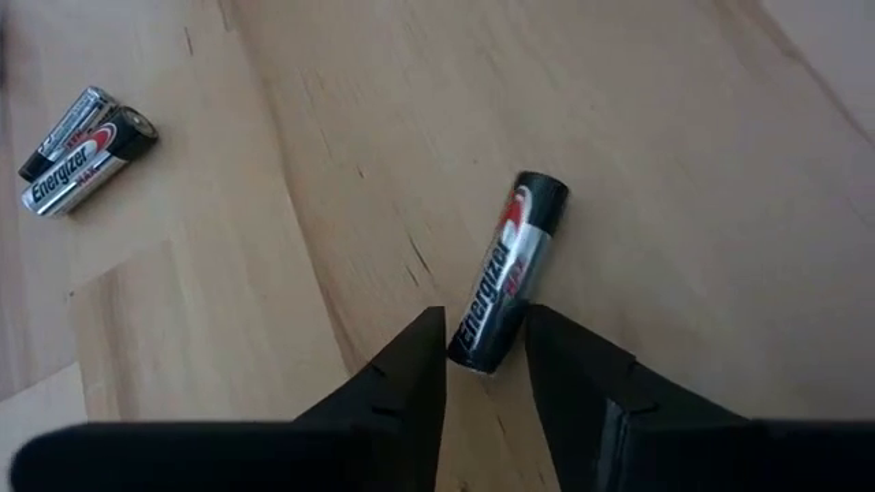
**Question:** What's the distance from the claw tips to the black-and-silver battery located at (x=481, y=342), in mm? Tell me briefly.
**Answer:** Measured from the fingertips, the black-and-silver battery located at (x=481, y=342) is 6 mm away.

